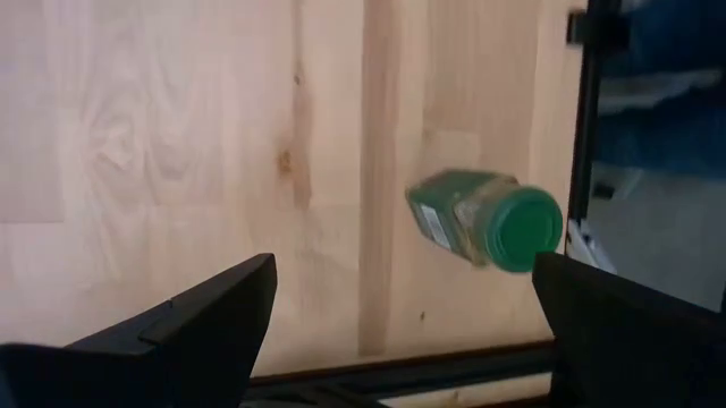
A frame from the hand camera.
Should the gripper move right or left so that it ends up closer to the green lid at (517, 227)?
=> Right.
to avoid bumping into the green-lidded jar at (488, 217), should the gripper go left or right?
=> Left.
